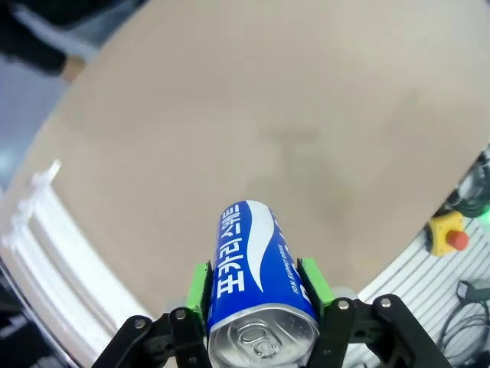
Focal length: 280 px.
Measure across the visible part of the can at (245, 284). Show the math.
Physical span ≈ 4.0 cm
Edge pixels: (213, 284), (302, 284)
Span in pixels = 302 - 213 = 89 px
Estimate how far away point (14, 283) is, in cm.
45.8
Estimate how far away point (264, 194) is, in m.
0.396
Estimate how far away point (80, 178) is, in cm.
42.1
